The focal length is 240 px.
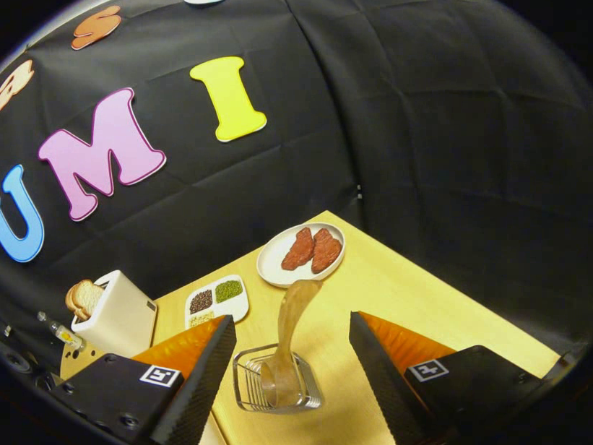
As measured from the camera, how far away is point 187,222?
24.82 inches

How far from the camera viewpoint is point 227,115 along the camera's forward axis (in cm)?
59.9

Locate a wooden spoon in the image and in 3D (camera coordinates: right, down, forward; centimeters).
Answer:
(296, 312), at (0.0, 8.9, 19.1)

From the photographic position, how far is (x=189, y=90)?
20.24 inches

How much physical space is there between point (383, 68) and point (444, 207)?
54.7 cm

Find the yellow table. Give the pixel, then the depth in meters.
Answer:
[403,297], 0.324 meters

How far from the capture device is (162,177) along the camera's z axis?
556 mm

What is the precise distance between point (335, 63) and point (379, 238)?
0.81 meters

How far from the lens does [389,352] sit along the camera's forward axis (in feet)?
0.28

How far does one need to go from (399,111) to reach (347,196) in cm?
43.1

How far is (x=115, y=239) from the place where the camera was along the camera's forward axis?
52.2cm

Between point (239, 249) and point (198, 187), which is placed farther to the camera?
point (239, 249)

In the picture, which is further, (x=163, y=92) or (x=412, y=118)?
(x=412, y=118)

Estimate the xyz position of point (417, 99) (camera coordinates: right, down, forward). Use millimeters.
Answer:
(365, -409, 529)

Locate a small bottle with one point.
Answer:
(60,330)

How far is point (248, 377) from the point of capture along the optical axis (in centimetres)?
22.3

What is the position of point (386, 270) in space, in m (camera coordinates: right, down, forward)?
(0.161, 0.098, 0.389)

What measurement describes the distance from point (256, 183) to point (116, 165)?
435 mm

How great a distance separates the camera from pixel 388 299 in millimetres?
334

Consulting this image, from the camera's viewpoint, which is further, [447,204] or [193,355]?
[447,204]

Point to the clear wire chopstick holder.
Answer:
(310, 398)
